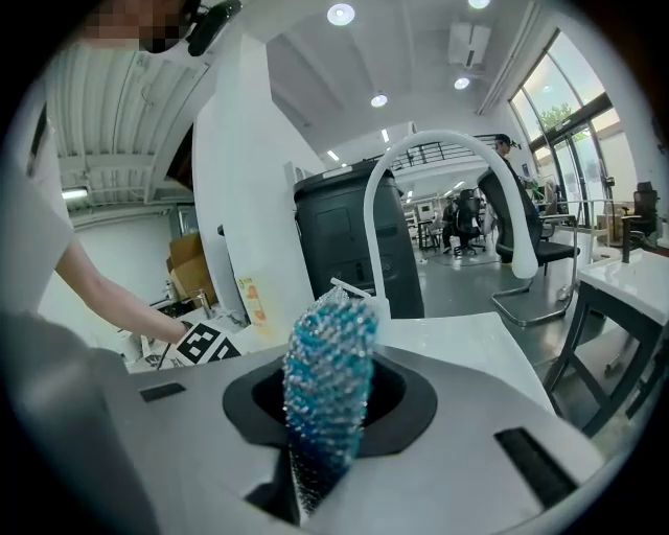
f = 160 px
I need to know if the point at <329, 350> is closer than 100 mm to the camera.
yes
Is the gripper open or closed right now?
Can't tell, no jaws clearly visible.
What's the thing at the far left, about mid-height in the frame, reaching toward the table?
It's a person's bare arm.
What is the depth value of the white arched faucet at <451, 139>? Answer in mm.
Estimated at 120 mm.
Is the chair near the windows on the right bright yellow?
No, it's black.
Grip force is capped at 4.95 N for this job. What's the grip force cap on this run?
4.95 N
